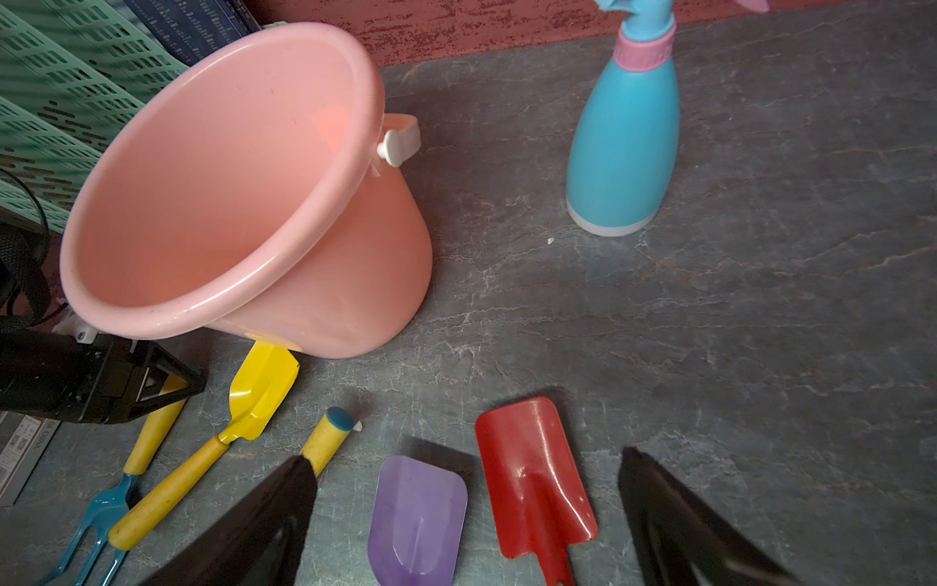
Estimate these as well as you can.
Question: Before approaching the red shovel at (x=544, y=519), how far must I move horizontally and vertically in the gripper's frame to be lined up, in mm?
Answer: right: 57; down: 152

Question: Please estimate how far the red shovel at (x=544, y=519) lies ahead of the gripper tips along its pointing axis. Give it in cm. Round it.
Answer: 8

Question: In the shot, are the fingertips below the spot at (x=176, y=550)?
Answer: no

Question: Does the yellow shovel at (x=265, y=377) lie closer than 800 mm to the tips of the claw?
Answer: yes

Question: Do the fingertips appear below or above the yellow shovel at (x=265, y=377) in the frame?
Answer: below

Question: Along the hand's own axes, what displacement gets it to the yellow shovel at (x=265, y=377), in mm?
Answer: left: 202; down: 138; forward: 196

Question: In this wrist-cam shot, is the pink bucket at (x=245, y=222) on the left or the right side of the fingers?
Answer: left

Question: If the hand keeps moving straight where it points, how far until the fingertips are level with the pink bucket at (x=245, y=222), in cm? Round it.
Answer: 22

